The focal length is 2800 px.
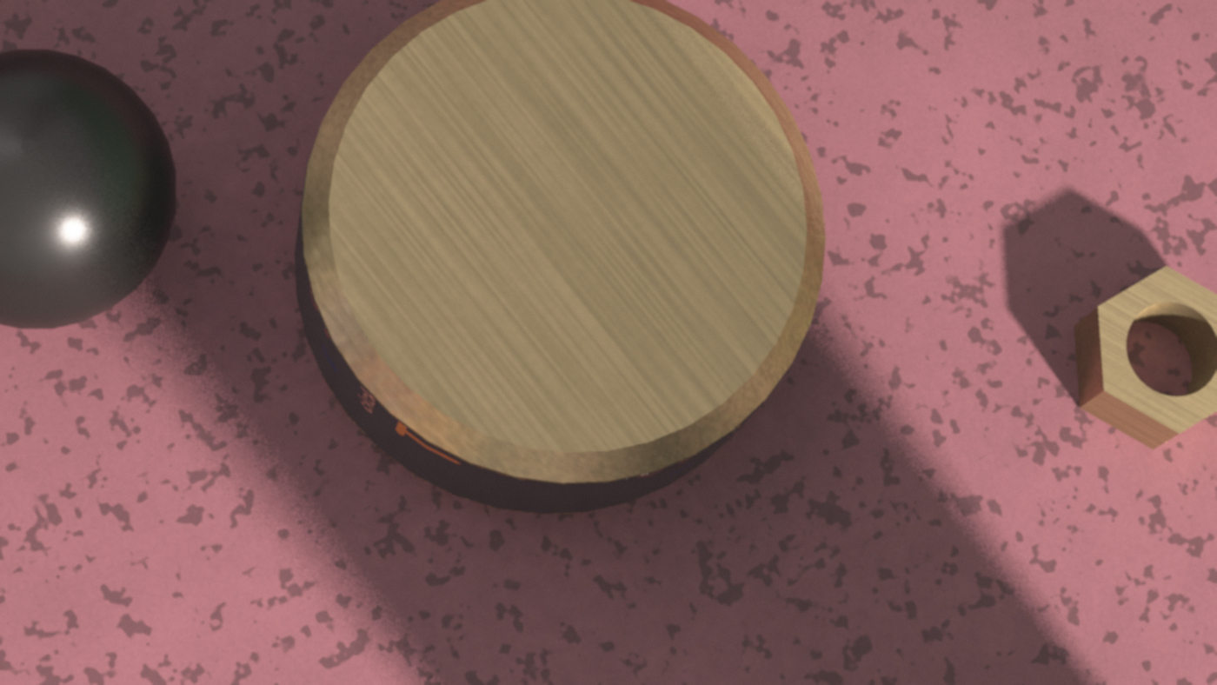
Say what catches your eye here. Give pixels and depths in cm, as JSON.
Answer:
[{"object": "can", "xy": [556, 248], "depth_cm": 44.5}]

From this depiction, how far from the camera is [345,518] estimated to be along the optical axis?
46.4 centimetres

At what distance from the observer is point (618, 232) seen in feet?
1.466

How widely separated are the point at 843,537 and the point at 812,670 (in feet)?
0.077

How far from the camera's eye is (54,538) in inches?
17.97

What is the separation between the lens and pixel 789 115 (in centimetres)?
46.0

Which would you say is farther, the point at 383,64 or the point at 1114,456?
the point at 1114,456

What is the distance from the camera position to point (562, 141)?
44.9 centimetres

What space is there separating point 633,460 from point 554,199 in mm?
44

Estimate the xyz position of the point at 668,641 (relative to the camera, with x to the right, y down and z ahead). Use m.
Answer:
(0.010, 0.050, 0.468)

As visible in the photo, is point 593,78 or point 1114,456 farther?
point 1114,456

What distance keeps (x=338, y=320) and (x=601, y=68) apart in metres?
0.060

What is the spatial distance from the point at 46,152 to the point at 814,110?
14.0 centimetres

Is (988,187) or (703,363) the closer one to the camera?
(703,363)

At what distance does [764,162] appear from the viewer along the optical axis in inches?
17.86

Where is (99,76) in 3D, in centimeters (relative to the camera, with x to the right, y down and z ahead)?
(-8.0, -4.2, 43.9)

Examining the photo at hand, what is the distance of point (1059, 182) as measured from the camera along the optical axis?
499 mm

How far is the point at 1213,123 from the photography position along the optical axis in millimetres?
506
